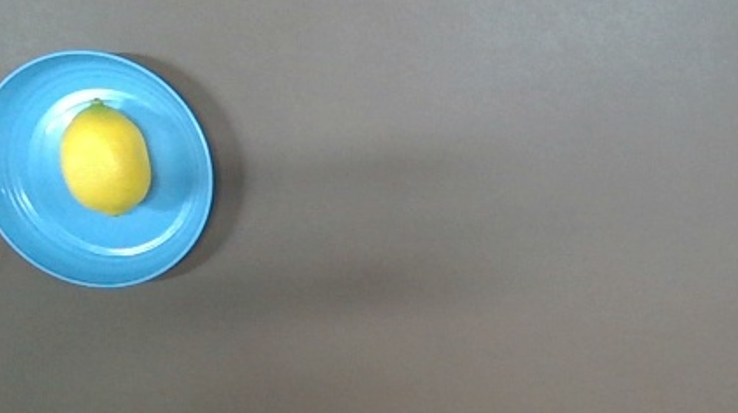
1. Of the lemon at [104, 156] and the blue plate at [85, 247], which is smaller once you account for perspective?
the lemon
2. To drag the blue plate at [85, 247] across to the lemon, does it go up or down in the image?
up
